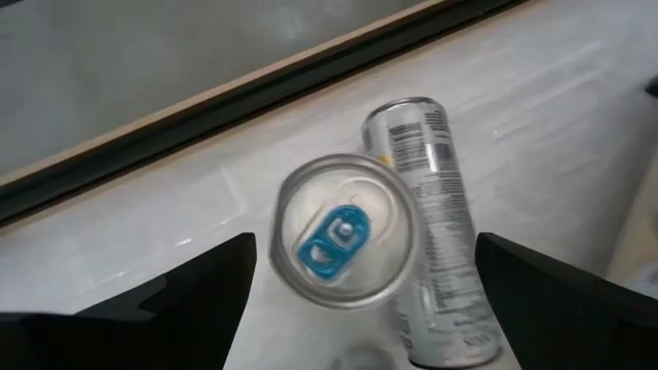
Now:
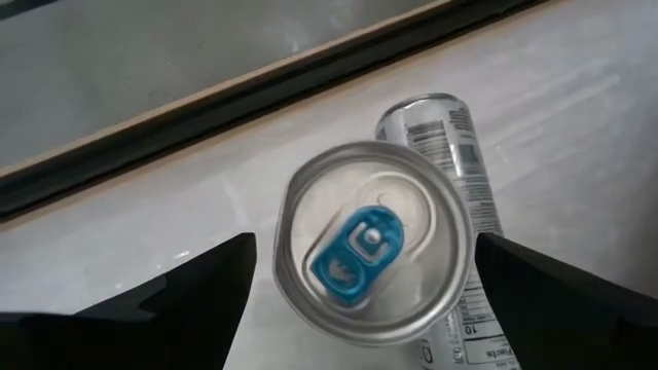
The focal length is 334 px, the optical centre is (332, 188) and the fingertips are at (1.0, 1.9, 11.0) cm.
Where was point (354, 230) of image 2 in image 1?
[331, 224]
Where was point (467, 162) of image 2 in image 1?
[441, 159]
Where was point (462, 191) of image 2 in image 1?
[435, 185]
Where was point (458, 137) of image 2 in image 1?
[433, 137]
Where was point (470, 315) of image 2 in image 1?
[440, 291]
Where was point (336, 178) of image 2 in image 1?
[318, 183]
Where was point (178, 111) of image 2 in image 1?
[179, 115]
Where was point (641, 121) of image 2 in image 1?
[609, 116]
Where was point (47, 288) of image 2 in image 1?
[51, 283]
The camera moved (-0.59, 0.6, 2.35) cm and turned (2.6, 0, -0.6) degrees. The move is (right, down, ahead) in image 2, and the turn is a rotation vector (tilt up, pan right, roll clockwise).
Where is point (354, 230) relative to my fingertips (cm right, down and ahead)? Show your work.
Same point in image 1: (331, 224)
Lens distortion: small
Without the rotation = (331, 224) rotated by (-2.6, 0, 0.6) degrees = (331, 239)
Shift in x = 331 − 354 = -23 px
Pixels from centre = 331 − 332 = -1 px
Depth = (focal length × move right − pixels from centre × move ahead) / shift = (334 × (-0.59) − (-1) × 2.35) / (-23) = (-197.06 − (-2.35)) / (-23) = -194.71 / (-23) = 8.5 cm
Right of the camera = (x − centre x) × depth / focal length = (354 − 332) × 8.5 / 334 = 0.6 cm
Down from the camera = (y − centre y) × depth / focal length = (230 − 188) × 8.5 / 334 = 1.1 cm
Offset = (right, down, depth) − fingertips = (0.6, 1.1, 8.5) − (1.0, 1.9, 11.0) = (-0.4, -0.8, -2.5) cm
Would closing now pinch that exact spot? maybe
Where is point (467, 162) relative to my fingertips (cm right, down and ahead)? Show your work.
Same point in image 1: (441, 159)
Lens distortion: small
Without the rotation = (441, 159) rotated by (-2.6, 0, 0.6) degrees = (441, 175)
Shift in x = 441 − 467 = -26 px
Pixels from centre = 441 − 332 = 109 px
Depth = (focal length × move right − pixels from centre × move ahead) / shift = (334 × (-0.59) − 109 × 2.35) / (-26) = (-197.06 − 256.15) / (-26) = -453.21 / (-26) = 17.4 cm
Right of the camera = (x − centre x) × depth / focal length = (467 − 332) × 17.4 / 334 = 7.0 cm
Down from the camera = (y − centre y) × depth / focal length = (162 − 188) × 17.4 / 334 = -1.4 cm
Offset = (right, down, depth) − fingertips = (7.0, -1.4, 17.4) − (1.0, 1.9, 11.0) = (6.0, -3.3, 6.4) cm
Would closing now pinch that exact spot? no
